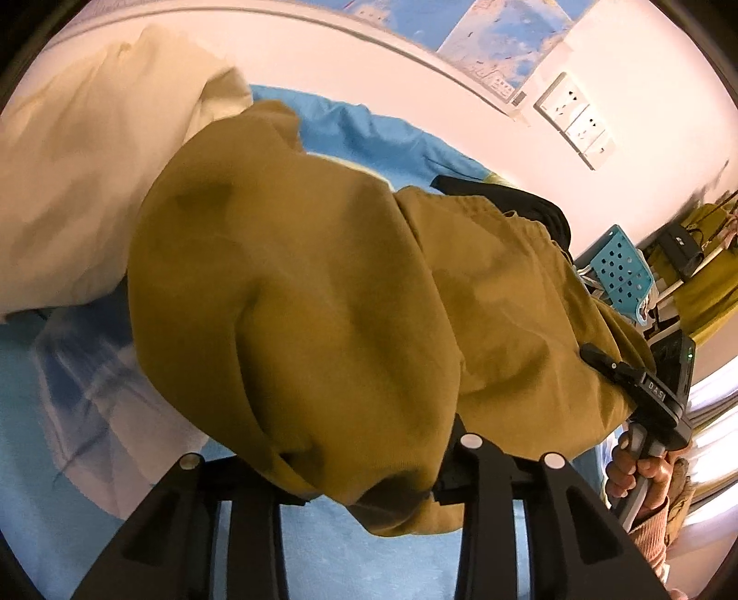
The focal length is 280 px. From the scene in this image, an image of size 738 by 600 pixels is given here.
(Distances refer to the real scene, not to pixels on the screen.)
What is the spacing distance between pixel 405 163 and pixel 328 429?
0.382 m

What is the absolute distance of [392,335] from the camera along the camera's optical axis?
91 mm

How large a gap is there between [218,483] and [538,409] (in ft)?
0.563

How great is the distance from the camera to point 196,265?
72mm

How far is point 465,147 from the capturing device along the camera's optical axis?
0.376 m

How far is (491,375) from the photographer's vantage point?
0.153 meters

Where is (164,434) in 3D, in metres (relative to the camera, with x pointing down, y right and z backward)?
(0.059, -0.102, -0.103)

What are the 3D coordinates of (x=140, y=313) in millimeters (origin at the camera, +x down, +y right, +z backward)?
(-1, -68, -63)

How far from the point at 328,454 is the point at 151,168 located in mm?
142

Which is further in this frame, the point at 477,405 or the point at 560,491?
the point at 477,405

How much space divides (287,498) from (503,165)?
0.541m

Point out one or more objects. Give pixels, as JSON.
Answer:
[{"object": "large mustard-yellow garment", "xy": [323, 296]}, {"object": "teal perforated basket", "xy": [623, 273]}, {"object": "blue bed sheet", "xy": [360, 563]}, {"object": "pale checked cloth", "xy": [92, 397]}, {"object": "cream duvet", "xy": [92, 185]}]

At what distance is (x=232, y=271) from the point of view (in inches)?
2.92

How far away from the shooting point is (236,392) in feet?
0.218

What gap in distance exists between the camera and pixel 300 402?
0.227 feet

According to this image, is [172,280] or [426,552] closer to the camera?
[172,280]

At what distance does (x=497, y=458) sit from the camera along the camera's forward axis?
0.071 metres

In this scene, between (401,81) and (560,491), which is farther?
(401,81)
